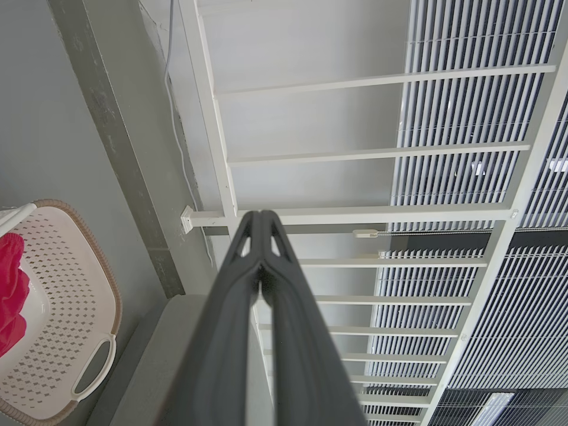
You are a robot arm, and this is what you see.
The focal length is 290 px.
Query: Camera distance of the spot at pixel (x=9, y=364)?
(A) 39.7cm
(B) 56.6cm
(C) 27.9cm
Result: A
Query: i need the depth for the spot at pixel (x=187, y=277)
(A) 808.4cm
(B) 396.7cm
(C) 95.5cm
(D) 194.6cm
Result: C
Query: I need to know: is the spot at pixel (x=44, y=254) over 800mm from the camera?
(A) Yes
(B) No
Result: B
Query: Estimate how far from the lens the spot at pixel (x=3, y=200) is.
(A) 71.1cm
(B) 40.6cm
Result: B
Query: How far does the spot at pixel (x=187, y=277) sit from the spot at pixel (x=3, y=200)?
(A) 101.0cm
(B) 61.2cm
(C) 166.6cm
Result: B
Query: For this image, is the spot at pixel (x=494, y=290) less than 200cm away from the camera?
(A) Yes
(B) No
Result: A
